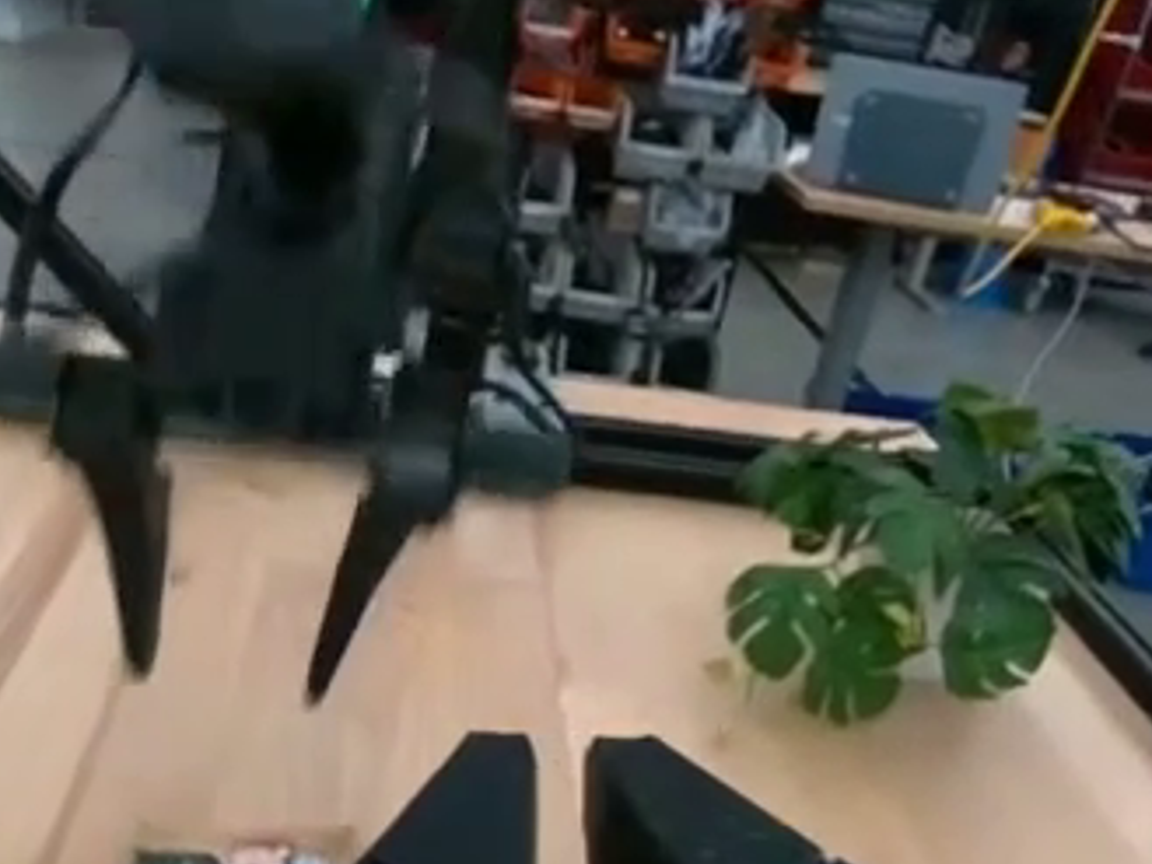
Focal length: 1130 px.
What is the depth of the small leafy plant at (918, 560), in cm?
52.3
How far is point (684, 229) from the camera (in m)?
2.173
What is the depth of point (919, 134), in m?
2.068
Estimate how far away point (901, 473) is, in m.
0.513
